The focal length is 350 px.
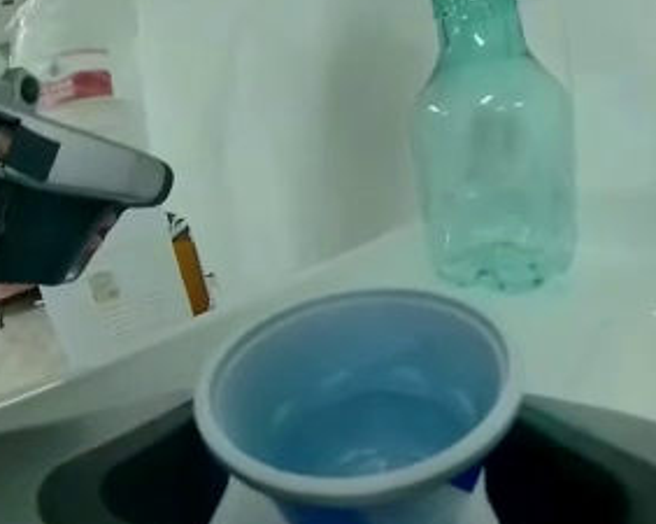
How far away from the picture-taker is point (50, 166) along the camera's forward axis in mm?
138

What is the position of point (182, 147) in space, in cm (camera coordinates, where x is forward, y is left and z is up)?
(137.3, 61.8, 46.9)

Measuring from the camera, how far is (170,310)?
73.4cm

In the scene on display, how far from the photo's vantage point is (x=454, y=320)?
0.291 feet

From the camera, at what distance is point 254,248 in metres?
1.027

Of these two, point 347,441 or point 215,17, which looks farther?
point 215,17

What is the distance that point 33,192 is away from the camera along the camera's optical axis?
0.512ft

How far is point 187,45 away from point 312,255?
88.6cm

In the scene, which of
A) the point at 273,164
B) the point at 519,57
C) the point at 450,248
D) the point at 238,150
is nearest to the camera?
the point at 519,57

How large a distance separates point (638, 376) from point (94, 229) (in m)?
0.302

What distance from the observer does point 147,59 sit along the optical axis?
60.65 inches

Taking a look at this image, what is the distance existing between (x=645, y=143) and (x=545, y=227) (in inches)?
5.95

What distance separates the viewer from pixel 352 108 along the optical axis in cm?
51.6

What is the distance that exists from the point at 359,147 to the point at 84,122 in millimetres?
554

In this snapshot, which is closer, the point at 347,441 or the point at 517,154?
the point at 347,441

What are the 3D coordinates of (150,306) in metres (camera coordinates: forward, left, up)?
(0.705, 0.375, -0.098)

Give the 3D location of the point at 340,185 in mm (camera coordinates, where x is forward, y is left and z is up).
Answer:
(605, -22, 135)

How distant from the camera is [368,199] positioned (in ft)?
1.833

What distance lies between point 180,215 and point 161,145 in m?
0.387

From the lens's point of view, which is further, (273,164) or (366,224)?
(273,164)

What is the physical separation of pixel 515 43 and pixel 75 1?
795 millimetres

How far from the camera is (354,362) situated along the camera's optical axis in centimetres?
10.4

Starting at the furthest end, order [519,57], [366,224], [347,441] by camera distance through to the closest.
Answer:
[366,224] → [519,57] → [347,441]
